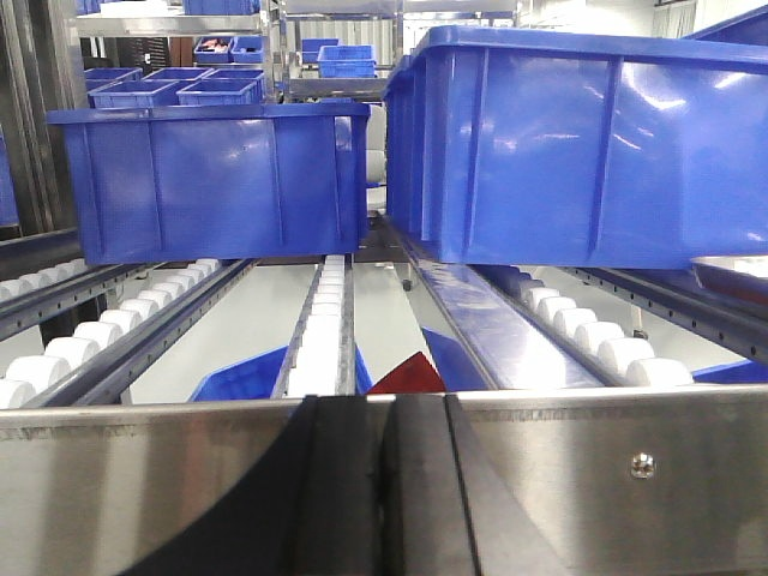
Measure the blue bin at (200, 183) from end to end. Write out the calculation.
Real size ≈ 31.8 cm
Endpoints: (73, 187), (363, 179)
Size in the image = √((363 − 73)² + (187 − 179)²) = 290 px
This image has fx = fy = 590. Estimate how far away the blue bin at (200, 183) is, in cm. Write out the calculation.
Distance = focal length × real size / size in the image = 590 × 31.8 / 290 = 64.7 cm
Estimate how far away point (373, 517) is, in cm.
7.6
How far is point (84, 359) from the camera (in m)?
0.35
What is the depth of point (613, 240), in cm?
48.4
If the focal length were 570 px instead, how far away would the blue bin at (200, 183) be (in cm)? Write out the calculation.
Distance = focal length × real size / size in the image = 570 × 31.8 / 290 = 62.5 cm
